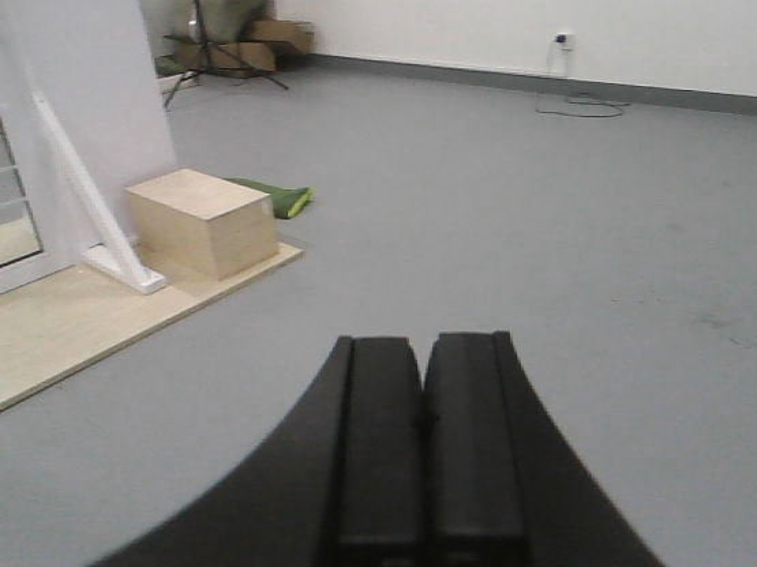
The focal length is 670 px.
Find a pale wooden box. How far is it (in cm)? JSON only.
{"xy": [210, 225], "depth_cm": 196.5}
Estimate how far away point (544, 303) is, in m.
1.839
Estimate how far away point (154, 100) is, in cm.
227.8
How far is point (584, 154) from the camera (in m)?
2.937
